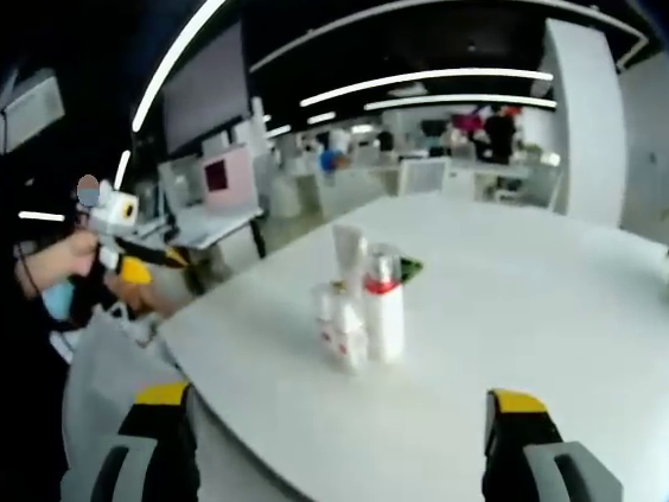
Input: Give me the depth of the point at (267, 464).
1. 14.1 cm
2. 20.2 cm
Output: 2. 20.2 cm
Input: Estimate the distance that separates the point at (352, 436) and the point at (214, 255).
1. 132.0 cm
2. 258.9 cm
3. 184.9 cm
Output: 3. 184.9 cm
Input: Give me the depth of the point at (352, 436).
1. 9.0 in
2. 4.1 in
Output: 1. 9.0 in
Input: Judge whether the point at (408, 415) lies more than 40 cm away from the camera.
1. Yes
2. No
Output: 2. No
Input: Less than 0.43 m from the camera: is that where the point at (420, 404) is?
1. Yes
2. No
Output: 1. Yes
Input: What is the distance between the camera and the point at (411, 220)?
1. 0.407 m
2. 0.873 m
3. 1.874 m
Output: 2. 0.873 m
